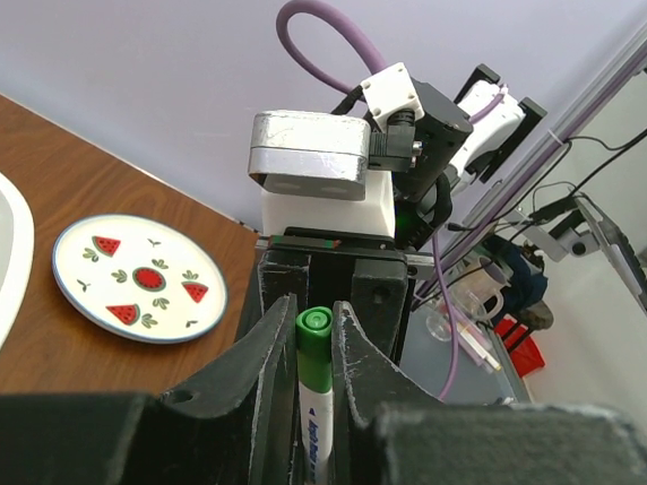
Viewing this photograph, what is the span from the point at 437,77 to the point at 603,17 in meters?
0.261

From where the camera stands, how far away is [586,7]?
2.102 ft

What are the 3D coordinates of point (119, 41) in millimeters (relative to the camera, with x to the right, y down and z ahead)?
(-321, -316, 693)

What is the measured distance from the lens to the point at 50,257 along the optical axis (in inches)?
19.68

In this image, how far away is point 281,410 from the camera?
3.63 inches

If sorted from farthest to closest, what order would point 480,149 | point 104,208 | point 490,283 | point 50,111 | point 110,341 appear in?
1. point 490,283
2. point 50,111
3. point 104,208
4. point 110,341
5. point 480,149

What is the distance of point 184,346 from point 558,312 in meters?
2.778

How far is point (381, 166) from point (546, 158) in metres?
0.682

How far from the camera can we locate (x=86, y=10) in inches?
26.50

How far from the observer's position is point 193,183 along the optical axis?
81.2 centimetres

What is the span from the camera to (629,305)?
2.361 meters

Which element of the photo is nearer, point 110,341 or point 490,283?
point 110,341

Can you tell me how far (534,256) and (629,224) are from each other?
159.6cm

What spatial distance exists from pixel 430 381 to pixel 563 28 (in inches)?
23.61

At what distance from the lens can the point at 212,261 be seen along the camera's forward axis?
24.81 inches

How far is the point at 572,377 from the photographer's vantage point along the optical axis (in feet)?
8.201

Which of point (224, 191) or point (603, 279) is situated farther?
point (603, 279)

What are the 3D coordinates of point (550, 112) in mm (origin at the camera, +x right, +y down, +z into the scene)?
(383, -219, 723)

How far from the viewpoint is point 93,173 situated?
655 mm

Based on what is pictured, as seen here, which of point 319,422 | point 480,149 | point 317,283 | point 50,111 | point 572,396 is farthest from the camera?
point 572,396

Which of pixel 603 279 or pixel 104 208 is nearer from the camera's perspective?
pixel 104 208

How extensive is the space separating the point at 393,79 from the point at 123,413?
15.6 centimetres

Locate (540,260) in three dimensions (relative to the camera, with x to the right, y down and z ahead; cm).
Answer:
(72.1, 6.0, 143.8)
